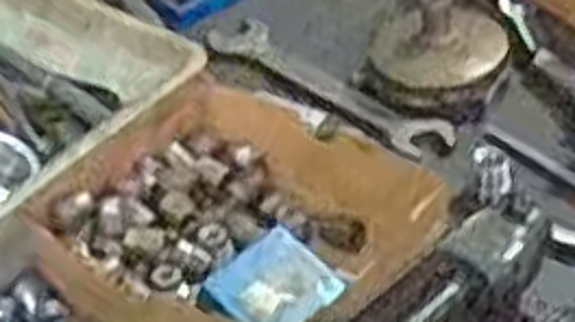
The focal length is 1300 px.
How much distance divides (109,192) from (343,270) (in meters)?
0.119

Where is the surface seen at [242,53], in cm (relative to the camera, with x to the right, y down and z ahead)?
(-2.7, -6.5, 78.1)

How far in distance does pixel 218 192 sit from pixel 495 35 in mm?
194

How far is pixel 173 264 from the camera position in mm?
618

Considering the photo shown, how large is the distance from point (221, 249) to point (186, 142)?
0.222 ft

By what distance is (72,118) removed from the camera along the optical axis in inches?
27.42

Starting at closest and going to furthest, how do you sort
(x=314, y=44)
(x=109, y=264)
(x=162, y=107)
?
(x=109, y=264) < (x=162, y=107) < (x=314, y=44)

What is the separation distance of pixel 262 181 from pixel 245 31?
171 millimetres

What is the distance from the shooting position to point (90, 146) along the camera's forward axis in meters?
0.625

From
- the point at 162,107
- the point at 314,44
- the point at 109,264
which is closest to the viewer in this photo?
the point at 109,264

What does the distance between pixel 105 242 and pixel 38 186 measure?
0.042 m

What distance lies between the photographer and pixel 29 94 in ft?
2.359

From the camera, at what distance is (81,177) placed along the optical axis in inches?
24.45

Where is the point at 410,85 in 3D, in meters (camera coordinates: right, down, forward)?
(0.067, -0.041, 0.716)

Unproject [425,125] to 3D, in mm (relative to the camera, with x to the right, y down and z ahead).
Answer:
(75, -20, 715)

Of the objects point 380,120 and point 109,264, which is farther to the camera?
point 380,120

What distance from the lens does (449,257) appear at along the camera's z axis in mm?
384

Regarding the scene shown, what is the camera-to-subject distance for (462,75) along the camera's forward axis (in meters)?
0.716

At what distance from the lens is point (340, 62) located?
772 mm

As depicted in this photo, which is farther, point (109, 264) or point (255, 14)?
point (255, 14)

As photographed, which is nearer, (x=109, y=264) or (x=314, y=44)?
(x=109, y=264)

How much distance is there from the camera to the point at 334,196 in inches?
25.34

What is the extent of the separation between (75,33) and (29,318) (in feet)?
0.600
